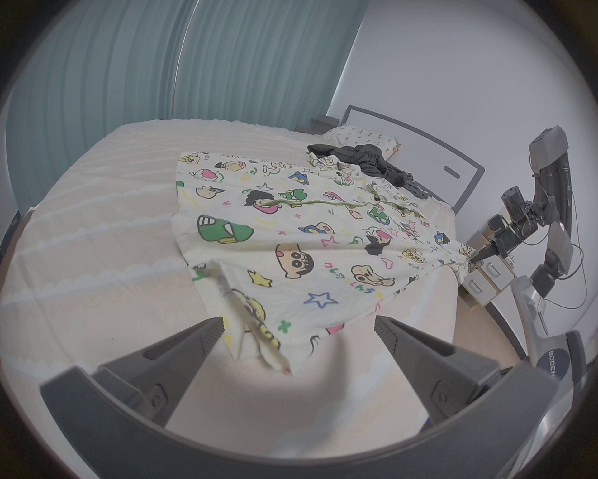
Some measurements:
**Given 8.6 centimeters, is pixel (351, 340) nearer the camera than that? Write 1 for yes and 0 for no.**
0

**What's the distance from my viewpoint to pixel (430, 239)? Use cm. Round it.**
31 centimeters

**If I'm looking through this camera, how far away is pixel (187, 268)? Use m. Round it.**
0.12 meters

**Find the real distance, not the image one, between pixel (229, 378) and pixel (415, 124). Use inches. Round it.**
71 inches

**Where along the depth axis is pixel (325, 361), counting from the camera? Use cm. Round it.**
9 centimeters

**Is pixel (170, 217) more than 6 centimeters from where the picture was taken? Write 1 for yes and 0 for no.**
1

